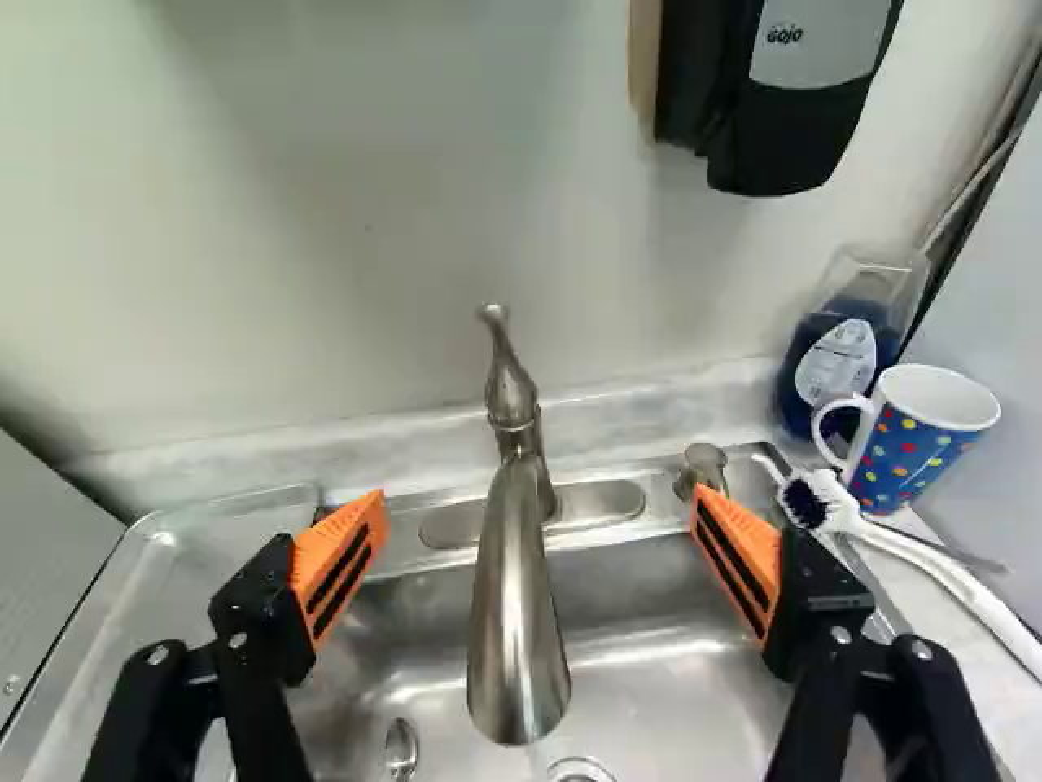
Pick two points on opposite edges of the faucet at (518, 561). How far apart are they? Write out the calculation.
Physical size ≈ 24.4 cm
Edges: (518, 360), (518, 745)
Size in pixels = 745 - 360 = 385 px
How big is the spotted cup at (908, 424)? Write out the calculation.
Physical size ≈ 9.9 cm
Edges: (878, 381), (941, 472)
Size in pixels = √((941 - 878)² + (472 - 381)²) = 111 px
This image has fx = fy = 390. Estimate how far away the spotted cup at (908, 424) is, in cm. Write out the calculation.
Depth = focal length · physical size / size in pixels = 390 · 9.9 / 111 = 34.8 cm
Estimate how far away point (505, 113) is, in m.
0.291
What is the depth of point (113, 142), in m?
0.267
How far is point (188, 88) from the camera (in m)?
0.255
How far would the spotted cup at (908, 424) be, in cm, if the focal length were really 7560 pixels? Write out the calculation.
Depth = focal length · physical size / size in pixels = 7560 · 9.9 / 111 = 674.3 cm
